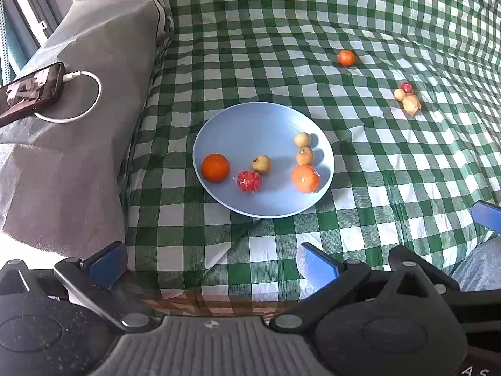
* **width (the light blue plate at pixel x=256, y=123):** 19.4 cm.
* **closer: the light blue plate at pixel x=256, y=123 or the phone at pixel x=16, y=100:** The phone.
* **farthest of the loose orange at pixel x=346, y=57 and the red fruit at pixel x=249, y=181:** The loose orange.
